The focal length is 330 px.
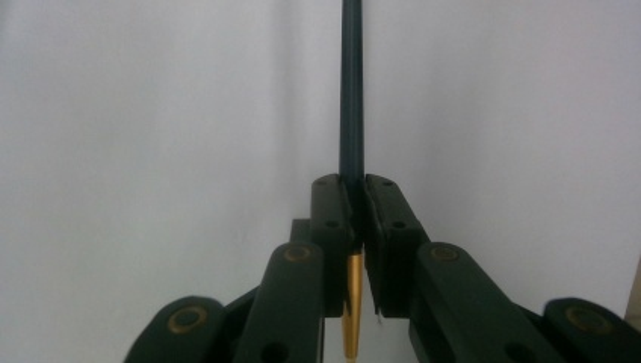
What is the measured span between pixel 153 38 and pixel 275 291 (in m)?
0.120

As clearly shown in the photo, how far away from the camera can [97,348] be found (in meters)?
0.129

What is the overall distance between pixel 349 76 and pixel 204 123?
0.061 metres

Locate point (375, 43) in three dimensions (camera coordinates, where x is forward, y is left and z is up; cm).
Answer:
(13.8, -2.3, 5.8)

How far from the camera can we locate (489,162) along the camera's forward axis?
141mm

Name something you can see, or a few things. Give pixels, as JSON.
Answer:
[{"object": "dark pen", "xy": [351, 97]}]

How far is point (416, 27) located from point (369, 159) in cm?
6.0

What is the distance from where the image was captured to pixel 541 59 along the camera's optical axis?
0.469 feet

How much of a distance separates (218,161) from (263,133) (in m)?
0.021

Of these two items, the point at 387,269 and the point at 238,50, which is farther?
the point at 238,50

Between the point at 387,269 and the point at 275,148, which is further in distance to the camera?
the point at 275,148

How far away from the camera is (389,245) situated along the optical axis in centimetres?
7.5

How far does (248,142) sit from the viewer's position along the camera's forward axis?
134 millimetres

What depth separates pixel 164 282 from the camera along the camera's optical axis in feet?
0.431

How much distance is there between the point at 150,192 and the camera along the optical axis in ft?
0.430

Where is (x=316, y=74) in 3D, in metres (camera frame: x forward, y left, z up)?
(0.136, 0.002, 0.044)

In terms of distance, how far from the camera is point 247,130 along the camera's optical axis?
134 mm
